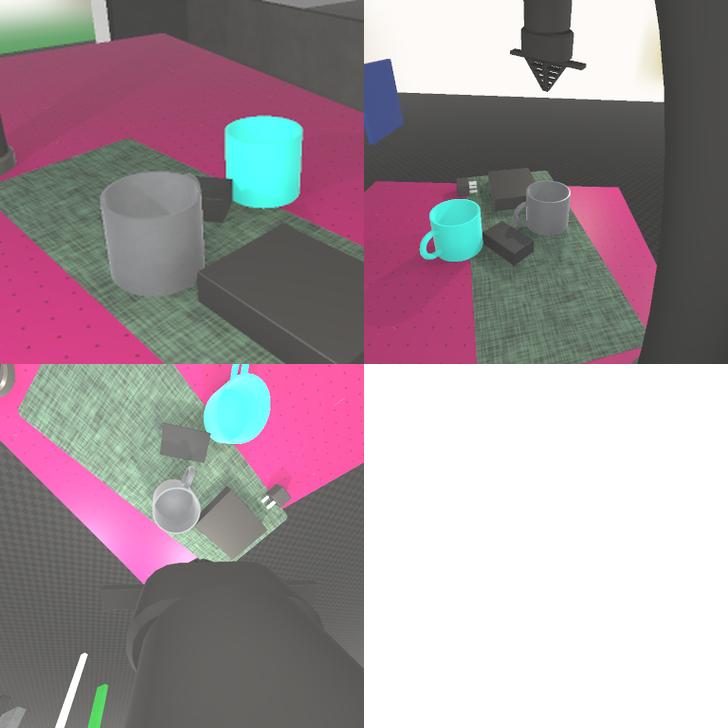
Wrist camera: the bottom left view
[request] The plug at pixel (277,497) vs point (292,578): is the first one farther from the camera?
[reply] no
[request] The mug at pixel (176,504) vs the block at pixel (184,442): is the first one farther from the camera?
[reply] yes
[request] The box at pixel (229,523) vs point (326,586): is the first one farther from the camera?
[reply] no
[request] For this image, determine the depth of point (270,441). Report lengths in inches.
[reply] It's about 14.8 inches away.
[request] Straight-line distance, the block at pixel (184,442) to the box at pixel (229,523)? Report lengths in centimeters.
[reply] 19.1 centimeters or so.
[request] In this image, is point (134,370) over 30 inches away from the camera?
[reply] no
